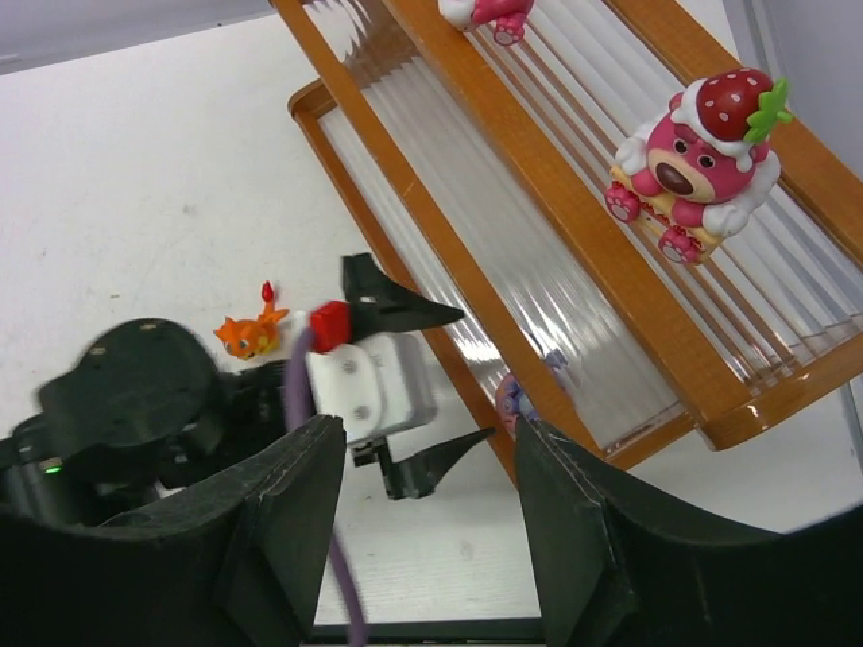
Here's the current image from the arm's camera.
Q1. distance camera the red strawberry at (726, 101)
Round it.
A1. I'd say 15 cm.

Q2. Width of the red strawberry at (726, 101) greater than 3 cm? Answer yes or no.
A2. no

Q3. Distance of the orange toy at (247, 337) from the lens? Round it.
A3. Depth: 50 cm.

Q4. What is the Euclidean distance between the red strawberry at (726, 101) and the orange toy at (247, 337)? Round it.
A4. Looks like 45 cm.

